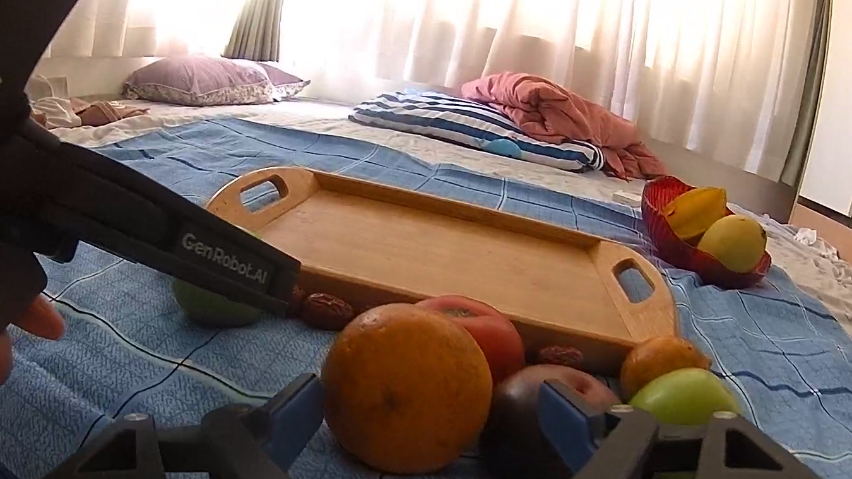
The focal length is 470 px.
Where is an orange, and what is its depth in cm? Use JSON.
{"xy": [406, 378], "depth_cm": 15.8}
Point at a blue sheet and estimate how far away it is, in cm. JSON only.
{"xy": [129, 353], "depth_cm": 19.3}
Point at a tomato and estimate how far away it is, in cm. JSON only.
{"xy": [490, 327], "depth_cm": 22.8}
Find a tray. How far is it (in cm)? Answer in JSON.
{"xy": [370, 245], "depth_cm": 38.2}
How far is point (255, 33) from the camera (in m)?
1.586
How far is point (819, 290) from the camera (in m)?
0.622
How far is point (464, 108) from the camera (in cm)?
127.5
